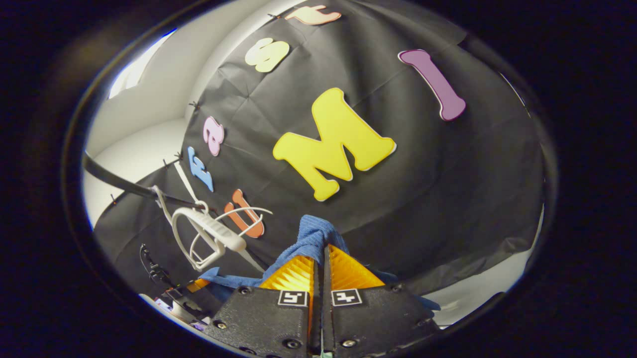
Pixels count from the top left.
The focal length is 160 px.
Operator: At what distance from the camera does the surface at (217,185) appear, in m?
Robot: 0.838 m
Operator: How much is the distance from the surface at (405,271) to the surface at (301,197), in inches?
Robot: 24.9 in
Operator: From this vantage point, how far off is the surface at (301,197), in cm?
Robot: 60.7 cm
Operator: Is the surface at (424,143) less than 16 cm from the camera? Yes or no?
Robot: No
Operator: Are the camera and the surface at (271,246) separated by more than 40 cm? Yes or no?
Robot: Yes
